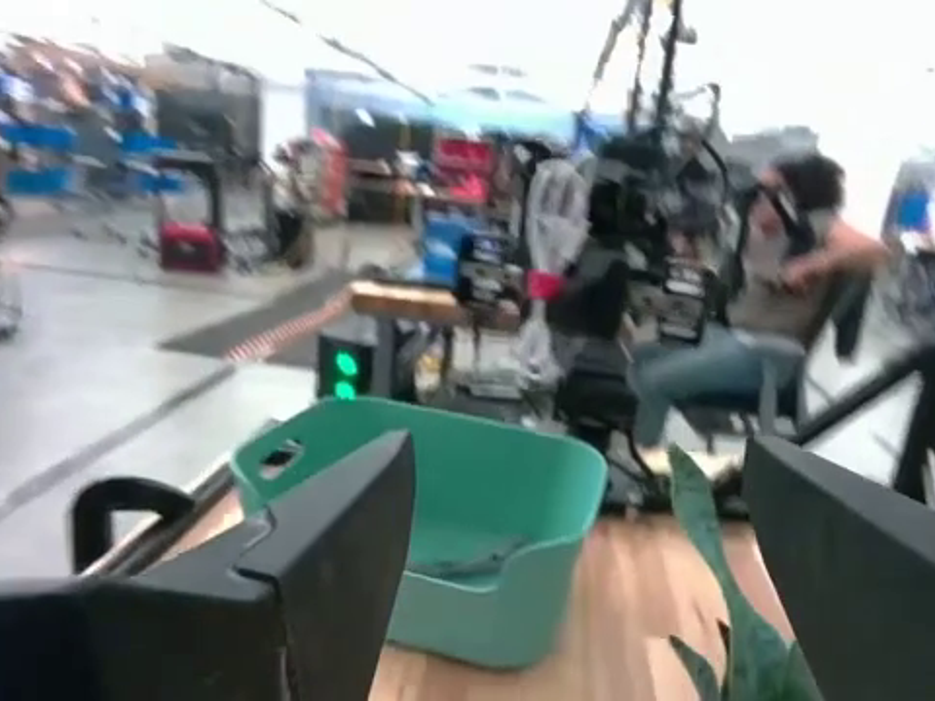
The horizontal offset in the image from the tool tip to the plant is 3.2in to the right.
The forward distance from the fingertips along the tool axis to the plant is 3.9in.
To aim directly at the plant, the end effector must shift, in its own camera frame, down.
